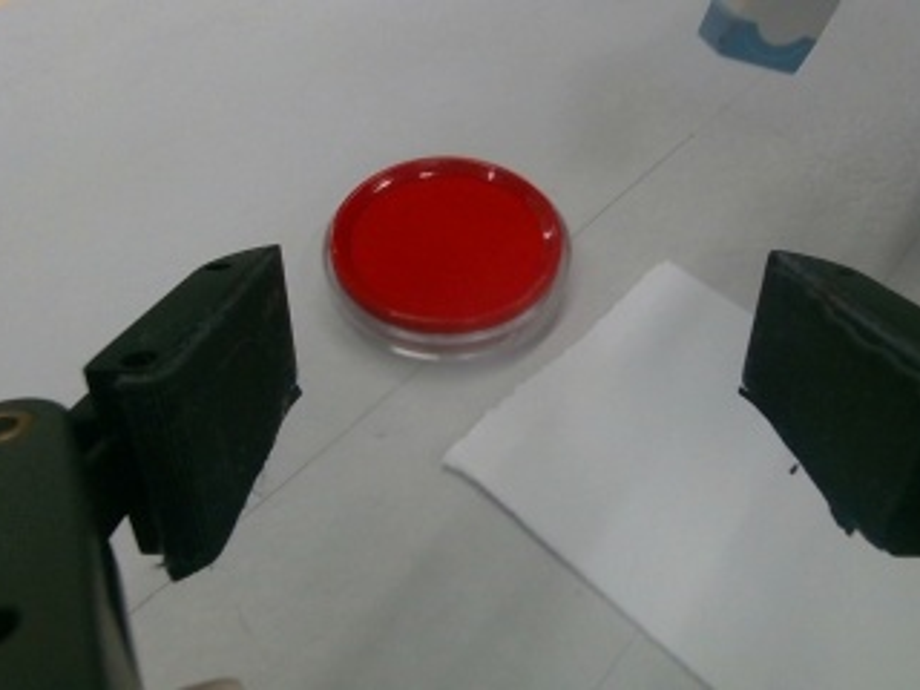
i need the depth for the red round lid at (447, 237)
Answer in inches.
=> Along the camera's viewing axis, the red round lid at (447, 237) is 8.1 in out.
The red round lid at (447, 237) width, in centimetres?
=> A grasp on the red round lid at (447, 237) requires a jaw opening of about 7.5 cm.
